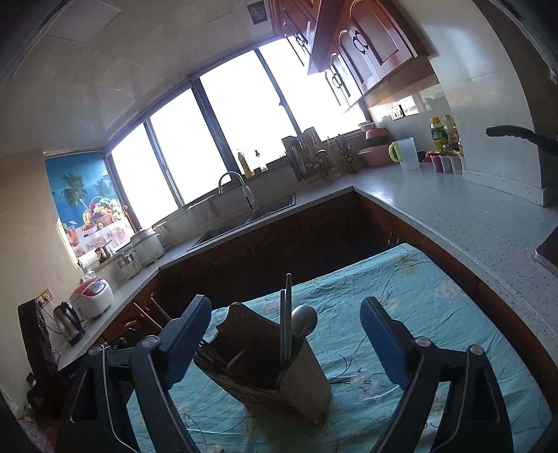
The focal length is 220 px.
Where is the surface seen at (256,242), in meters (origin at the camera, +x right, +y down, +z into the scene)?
(-0.158, 0.016, 1.264)

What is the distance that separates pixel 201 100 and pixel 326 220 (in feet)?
5.295

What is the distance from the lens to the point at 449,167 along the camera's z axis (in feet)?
2.102

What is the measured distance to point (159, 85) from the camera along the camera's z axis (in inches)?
54.74

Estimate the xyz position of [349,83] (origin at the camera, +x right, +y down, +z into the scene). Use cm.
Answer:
(40.8, -95.3, 101.8)

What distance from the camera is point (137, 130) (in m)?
1.693

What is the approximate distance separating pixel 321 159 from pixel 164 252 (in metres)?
1.554

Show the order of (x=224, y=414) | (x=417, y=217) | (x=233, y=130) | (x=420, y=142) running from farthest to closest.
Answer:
(x=233, y=130), (x=420, y=142), (x=417, y=217), (x=224, y=414)

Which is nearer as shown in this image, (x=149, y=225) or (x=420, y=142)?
(x=420, y=142)

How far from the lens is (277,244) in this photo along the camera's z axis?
1.261m

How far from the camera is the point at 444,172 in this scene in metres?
0.676

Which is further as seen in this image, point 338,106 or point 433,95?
point 338,106

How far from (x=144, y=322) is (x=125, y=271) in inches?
26.69

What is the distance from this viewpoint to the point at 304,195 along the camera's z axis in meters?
1.376

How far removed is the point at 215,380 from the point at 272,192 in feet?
4.981

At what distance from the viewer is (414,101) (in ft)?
2.854

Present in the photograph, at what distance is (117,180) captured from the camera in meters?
1.844

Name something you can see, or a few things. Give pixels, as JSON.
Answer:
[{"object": "holder", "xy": [279, 376]}]
